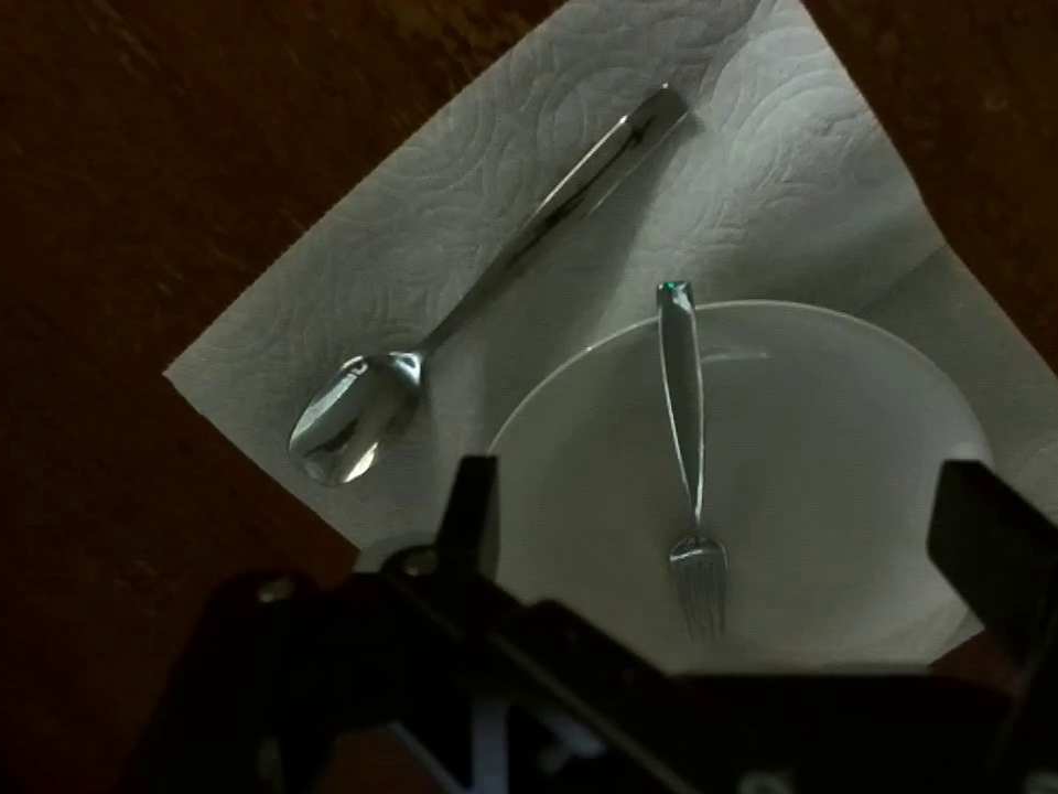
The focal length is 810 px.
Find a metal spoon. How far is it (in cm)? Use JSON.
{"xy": [356, 417], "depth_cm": 31.7}
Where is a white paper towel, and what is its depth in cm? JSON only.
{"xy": [767, 211], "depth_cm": 28.4}
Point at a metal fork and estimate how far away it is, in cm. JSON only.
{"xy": [699, 555], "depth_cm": 35.1}
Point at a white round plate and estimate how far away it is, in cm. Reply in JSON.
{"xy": [841, 417], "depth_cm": 32.1}
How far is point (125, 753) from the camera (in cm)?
42.7
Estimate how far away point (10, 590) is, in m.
0.383
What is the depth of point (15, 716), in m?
0.416
